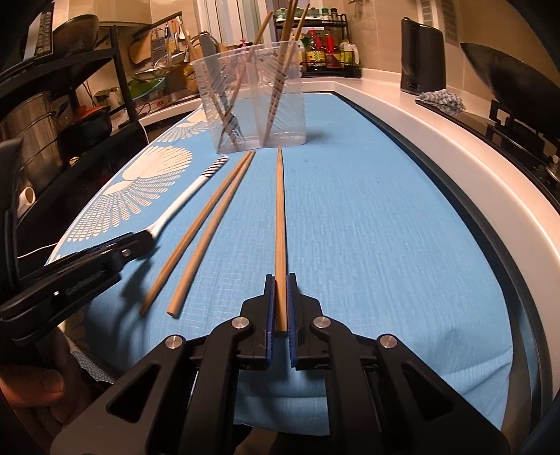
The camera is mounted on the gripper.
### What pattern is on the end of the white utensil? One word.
Stripes

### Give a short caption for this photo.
Robot gripper reaching for a chopstick

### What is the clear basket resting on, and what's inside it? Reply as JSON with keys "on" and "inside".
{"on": "blue tablecloth", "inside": "wooden sticks"}

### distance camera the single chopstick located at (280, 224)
Close to 6.7 inches.

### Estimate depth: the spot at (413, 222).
The spot at (413, 222) sits about 6.2 inches away.

